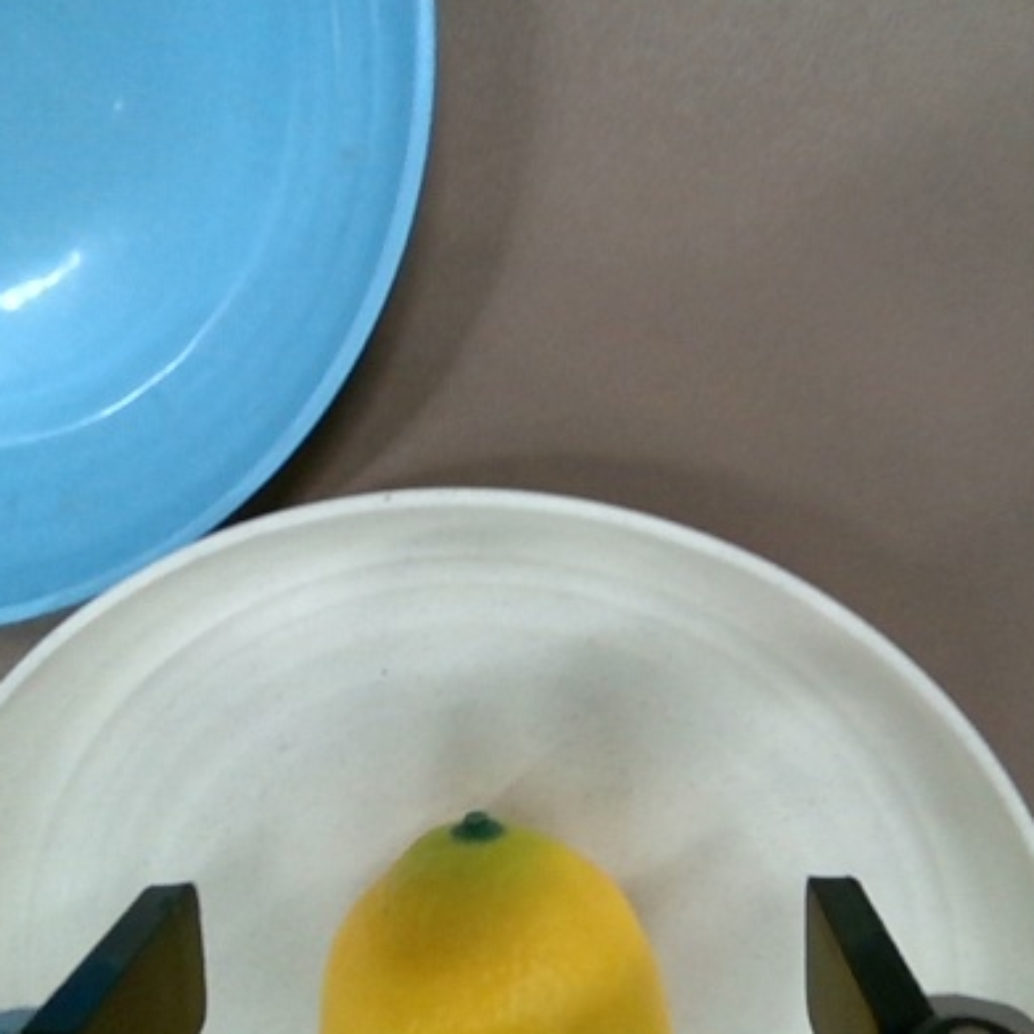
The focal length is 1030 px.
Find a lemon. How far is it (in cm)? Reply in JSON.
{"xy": [493, 1016], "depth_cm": 15.6}
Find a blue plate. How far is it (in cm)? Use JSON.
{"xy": [75, 149], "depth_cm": 17.9}
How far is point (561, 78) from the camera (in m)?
0.180
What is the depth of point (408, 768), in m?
0.197
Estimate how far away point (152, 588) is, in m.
0.173
